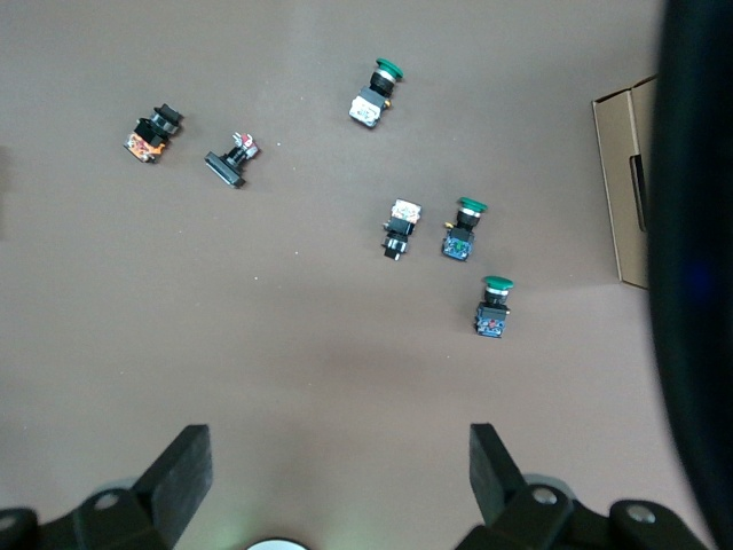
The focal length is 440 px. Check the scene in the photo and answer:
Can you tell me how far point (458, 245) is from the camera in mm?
574

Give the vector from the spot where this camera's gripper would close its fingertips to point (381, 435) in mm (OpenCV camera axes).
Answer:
(29, 174, 487)

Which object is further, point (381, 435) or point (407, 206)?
point (381, 435)

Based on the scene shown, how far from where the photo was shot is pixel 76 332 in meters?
0.64

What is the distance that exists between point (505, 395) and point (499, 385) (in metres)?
0.02

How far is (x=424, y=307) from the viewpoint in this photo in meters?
0.62

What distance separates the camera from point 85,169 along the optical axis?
59.9cm

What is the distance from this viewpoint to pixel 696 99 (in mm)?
257

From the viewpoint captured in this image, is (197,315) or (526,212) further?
(197,315)

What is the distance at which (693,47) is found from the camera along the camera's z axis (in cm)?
25.9

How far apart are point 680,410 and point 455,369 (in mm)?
348

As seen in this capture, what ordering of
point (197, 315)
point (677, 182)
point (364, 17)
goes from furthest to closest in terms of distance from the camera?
point (197, 315) → point (364, 17) → point (677, 182)

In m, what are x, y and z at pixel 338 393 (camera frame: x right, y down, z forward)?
(-0.045, 0.169, 0.642)

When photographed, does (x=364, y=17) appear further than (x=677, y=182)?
Yes

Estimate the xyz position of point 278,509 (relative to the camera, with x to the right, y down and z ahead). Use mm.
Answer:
(-139, 357, 677)

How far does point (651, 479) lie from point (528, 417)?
0.686ft

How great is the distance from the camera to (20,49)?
57.4 cm

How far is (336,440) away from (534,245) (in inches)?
15.63

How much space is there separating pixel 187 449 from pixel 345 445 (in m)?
0.56

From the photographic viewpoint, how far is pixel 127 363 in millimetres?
645

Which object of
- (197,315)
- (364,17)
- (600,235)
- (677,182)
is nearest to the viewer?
(677,182)

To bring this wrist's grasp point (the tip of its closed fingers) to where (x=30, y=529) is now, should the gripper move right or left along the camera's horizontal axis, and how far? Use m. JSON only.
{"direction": "left", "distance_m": 0.065}

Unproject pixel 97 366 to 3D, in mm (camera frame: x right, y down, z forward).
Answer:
(-400, 131, 648)

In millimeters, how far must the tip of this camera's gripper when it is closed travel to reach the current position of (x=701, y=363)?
247

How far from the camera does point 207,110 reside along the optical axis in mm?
580

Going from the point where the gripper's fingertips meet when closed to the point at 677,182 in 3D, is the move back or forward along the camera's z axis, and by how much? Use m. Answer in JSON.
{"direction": "forward", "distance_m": 0.111}
